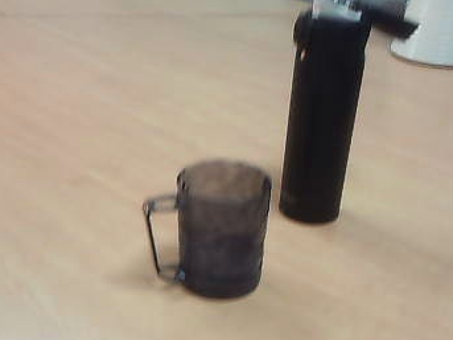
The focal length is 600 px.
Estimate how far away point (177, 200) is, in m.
0.47
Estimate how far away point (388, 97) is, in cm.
94.5
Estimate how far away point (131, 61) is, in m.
1.02
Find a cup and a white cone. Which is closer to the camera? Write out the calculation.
Cup: at (221, 228), depth ≈ 45.9 cm
White cone: at (445, 0), depth ≈ 106.3 cm
Depths: 45.9 < 106.3
Closer: cup
